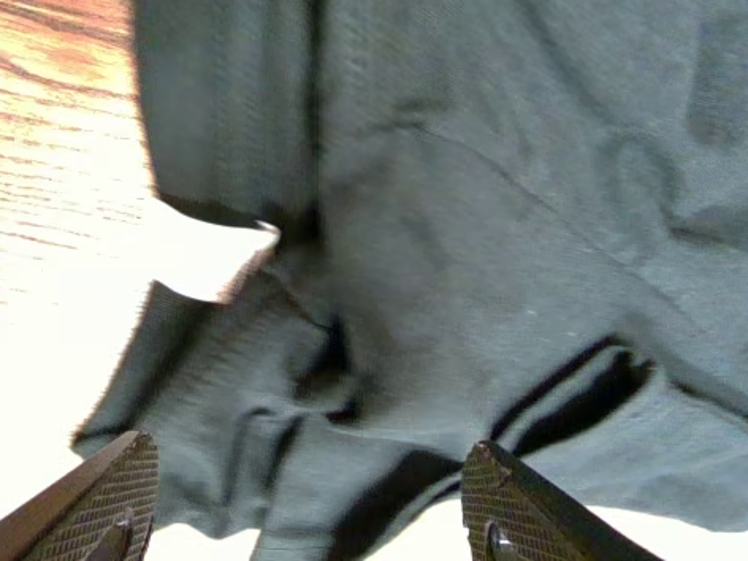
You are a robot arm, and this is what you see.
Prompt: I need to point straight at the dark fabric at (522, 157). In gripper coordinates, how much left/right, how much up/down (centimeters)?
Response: Right by 5.8 cm / up by 3.9 cm

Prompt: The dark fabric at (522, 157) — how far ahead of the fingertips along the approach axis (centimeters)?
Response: 7.1 cm

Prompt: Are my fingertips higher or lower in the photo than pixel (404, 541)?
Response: Higher

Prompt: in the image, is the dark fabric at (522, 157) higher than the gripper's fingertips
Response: Yes

